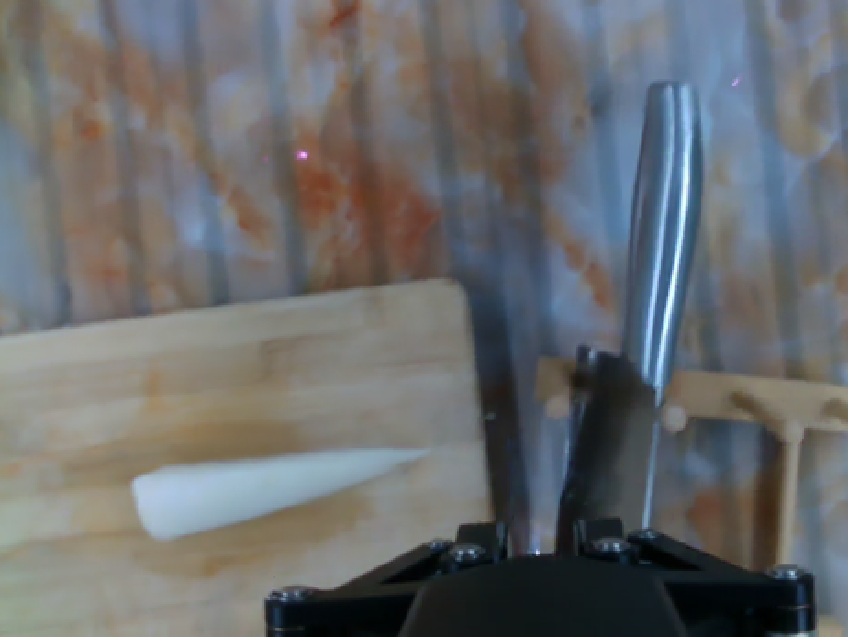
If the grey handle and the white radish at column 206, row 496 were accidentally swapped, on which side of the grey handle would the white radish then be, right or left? Right.
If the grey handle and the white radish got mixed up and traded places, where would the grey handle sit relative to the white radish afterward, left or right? Left.
